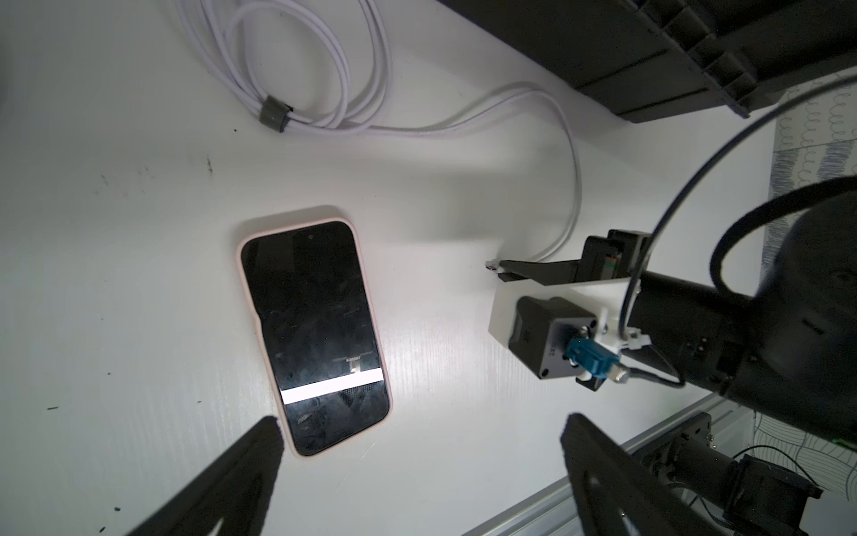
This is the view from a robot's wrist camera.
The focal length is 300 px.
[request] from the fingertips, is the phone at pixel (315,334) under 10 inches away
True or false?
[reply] true
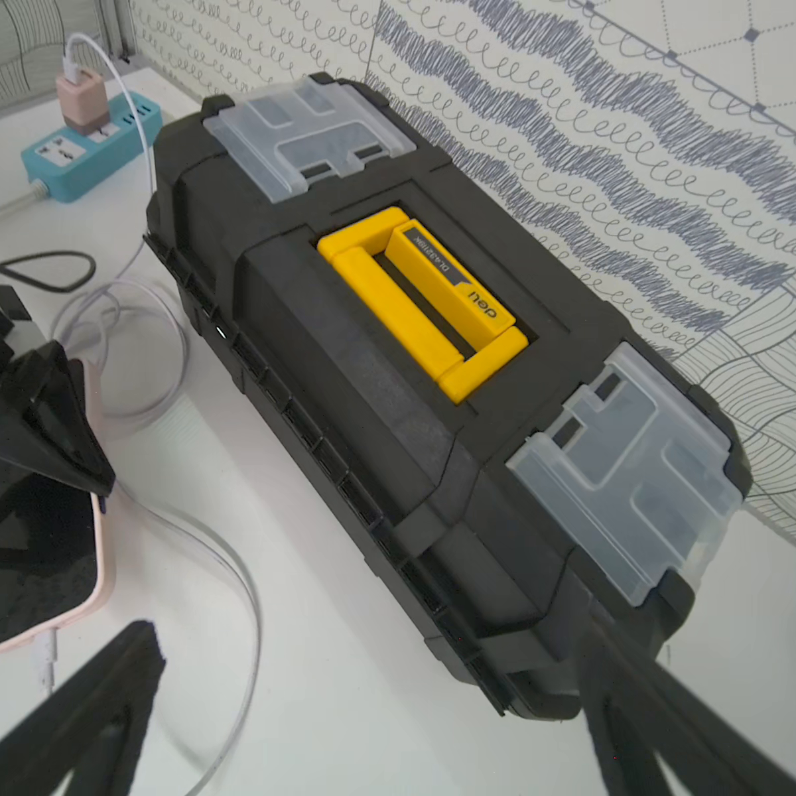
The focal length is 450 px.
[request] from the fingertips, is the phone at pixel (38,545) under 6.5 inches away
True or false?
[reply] false
